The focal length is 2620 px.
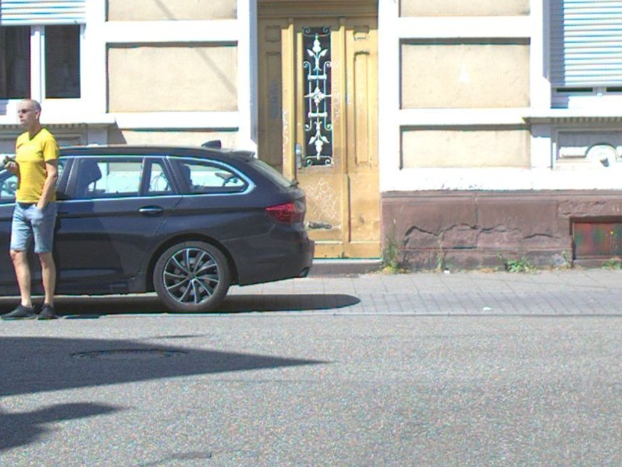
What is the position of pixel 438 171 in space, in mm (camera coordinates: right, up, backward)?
(1345, 646, -27809)

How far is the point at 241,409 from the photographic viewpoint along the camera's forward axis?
47.6 ft

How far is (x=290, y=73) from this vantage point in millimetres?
28056

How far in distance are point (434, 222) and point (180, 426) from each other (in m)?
14.2

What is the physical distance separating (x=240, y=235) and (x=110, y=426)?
9207 mm

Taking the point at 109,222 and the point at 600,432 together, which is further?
the point at 109,222

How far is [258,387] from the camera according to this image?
15539 mm

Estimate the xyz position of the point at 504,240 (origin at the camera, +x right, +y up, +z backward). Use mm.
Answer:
(2043, -72, -27729)

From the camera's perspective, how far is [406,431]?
13474 millimetres

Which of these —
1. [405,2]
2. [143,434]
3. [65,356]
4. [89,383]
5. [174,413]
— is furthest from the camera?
[405,2]

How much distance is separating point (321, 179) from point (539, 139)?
2362 millimetres

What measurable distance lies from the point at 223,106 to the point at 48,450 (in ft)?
49.7

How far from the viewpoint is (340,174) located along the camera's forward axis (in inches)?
1106

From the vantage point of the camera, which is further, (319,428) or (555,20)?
(555,20)

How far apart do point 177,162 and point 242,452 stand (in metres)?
10.8

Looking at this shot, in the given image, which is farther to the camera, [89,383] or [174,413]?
[89,383]

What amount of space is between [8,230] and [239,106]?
5361mm

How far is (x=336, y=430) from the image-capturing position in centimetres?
1347

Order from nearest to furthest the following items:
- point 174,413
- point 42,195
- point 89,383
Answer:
point 174,413 < point 89,383 < point 42,195

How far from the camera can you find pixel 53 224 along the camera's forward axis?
2263 centimetres

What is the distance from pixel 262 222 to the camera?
23.1m

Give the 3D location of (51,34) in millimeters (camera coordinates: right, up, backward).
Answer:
(-2771, 2117, -27951)

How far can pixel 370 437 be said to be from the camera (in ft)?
43.1
